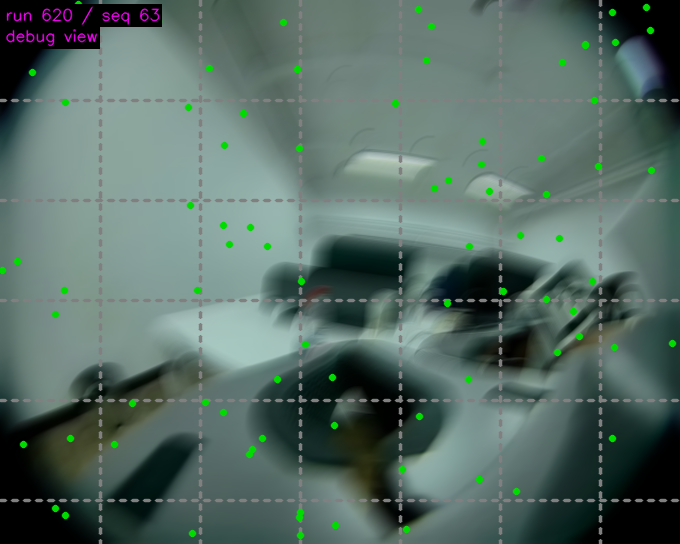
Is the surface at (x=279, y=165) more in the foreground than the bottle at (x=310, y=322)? No.
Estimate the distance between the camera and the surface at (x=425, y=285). About 3.75 m.
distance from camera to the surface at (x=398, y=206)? About 3.59 m.
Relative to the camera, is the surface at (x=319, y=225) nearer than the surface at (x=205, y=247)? No.
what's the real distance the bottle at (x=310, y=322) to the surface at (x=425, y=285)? About 4.01 m.
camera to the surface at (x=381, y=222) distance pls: About 3.61 m.
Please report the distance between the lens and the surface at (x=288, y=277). About 0.92 m.
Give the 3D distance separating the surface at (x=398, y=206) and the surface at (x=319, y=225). About 1.95 m.
